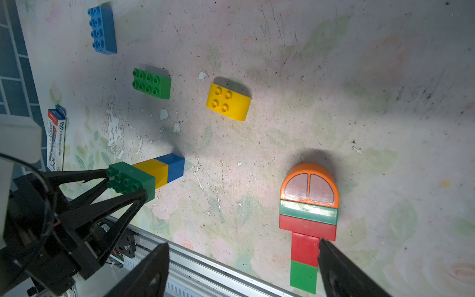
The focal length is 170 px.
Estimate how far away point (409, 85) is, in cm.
16.2
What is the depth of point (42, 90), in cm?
46.9
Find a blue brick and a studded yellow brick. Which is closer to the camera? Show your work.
Blue brick: pixel (101, 22), depth ≈ 29.2 cm
Studded yellow brick: pixel (226, 102), depth ≈ 22.3 cm
Depths: 22.3 < 29.2
Closer to the camera: studded yellow brick
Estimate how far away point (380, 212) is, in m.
0.190
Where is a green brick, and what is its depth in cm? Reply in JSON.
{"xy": [151, 84], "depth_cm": 27.1}
